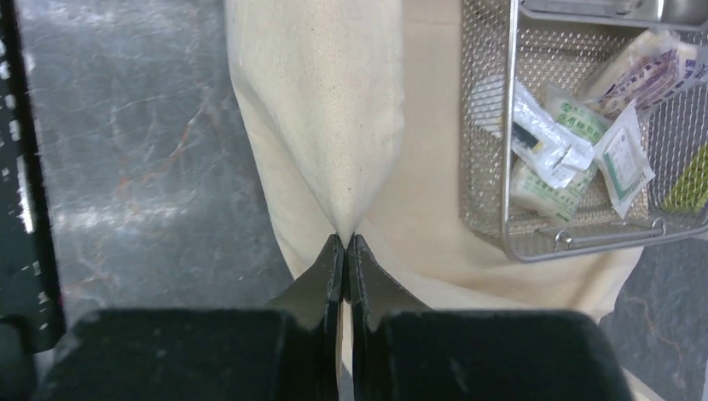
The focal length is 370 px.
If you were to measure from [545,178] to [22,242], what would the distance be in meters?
0.375

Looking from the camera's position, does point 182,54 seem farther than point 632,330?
No

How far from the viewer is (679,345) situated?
472 millimetres

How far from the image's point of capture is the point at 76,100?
21.9cm

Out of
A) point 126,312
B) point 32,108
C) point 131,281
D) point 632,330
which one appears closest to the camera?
point 126,312

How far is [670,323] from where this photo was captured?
46.0cm

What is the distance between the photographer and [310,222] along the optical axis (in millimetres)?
246

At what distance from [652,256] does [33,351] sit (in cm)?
58.6

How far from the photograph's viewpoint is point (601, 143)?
32.0 centimetres

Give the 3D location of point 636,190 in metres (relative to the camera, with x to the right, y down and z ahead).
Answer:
(0.299, -0.010, 0.389)

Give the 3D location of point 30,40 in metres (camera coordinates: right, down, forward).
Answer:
(-0.186, -0.092, 0.208)

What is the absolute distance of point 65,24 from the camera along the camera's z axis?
213 mm

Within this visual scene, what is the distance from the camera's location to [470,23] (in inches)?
11.97

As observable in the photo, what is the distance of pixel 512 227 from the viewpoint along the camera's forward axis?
0.348 m

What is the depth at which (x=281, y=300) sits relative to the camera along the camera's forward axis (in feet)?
0.268

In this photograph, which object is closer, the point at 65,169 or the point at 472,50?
the point at 65,169

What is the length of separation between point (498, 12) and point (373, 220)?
0.175 metres

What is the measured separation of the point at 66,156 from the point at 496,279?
1.153 ft

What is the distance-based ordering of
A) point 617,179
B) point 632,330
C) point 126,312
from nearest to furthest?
1. point 126,312
2. point 617,179
3. point 632,330

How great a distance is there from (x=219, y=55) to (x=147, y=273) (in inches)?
6.08

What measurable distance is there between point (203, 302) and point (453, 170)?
0.224 m

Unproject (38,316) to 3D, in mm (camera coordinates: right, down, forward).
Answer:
(-199, 73, 228)

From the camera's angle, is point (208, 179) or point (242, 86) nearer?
point (242, 86)
